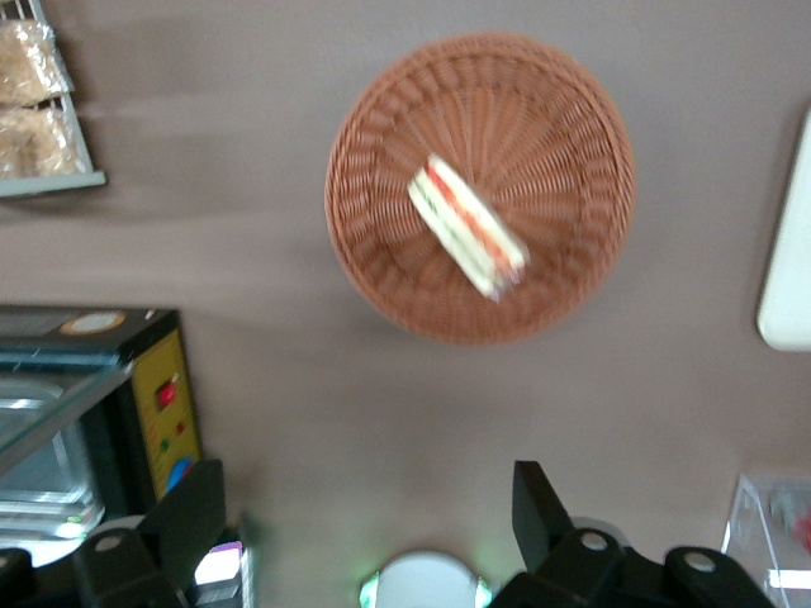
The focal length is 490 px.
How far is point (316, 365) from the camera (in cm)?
60.3
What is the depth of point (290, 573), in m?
0.721
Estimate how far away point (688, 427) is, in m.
0.594
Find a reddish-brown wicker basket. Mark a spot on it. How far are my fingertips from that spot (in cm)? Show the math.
Where the fingertips would meet: at (372, 468), depth ~ 16.3 cm
Reddish-brown wicker basket: at (504, 107), depth ~ 47.7 cm
Ahead = object depth - fingertip depth = 47.7 - 16.3 = 31.4 cm
Right of the fingertips ~ 10.6 cm
Down from the fingertips ~ -25.1 cm
Total distance = sqrt(ahead**2 + right**2 + down**2) = sqrt(31.4**2 + 10.6**2 + (-25.1)**2) = 41.6 cm
